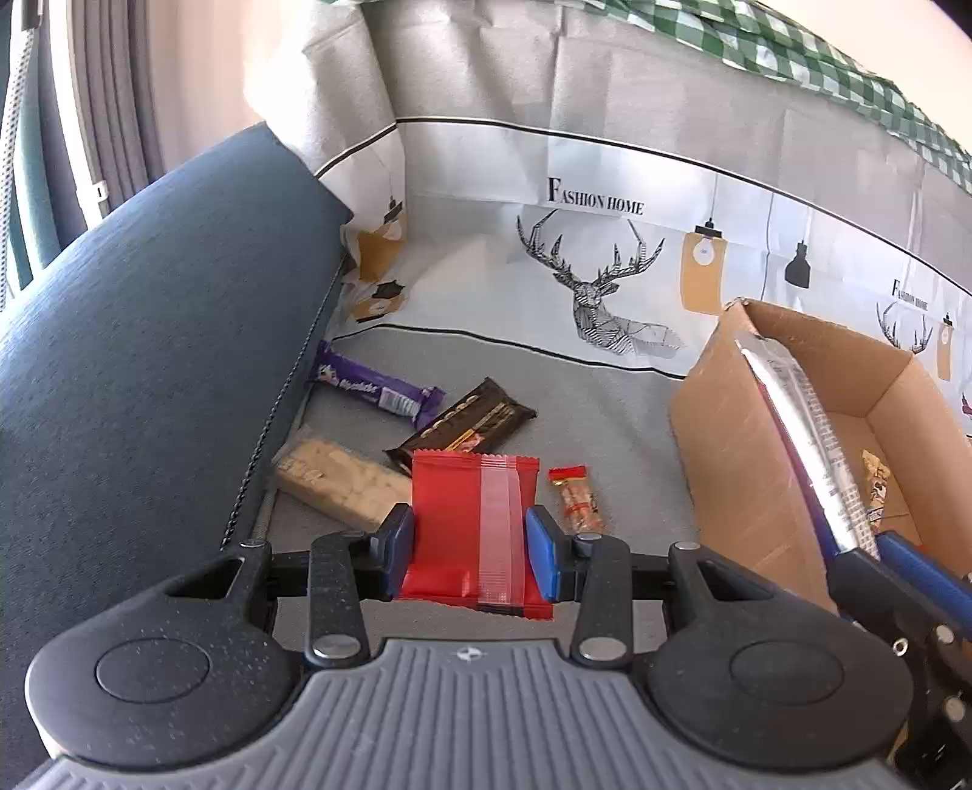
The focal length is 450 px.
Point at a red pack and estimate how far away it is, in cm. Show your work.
Pixel: (471, 500)
Edge pixels: (475, 608), (490, 455)
Apparent size = √((490 - 475)² + (608 - 455)²) = 154 px
Actual size ≈ 5.0 cm
Distance from the camera = focal length × actual size / apparent size = 450 × 5.0 / 154 = 14.6 cm
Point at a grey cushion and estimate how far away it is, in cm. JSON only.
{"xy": [150, 355], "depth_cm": 17.6}
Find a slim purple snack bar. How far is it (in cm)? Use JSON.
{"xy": [396, 396], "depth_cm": 33.8}
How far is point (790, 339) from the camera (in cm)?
31.6
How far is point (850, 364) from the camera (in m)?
0.33
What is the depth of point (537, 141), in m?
0.44
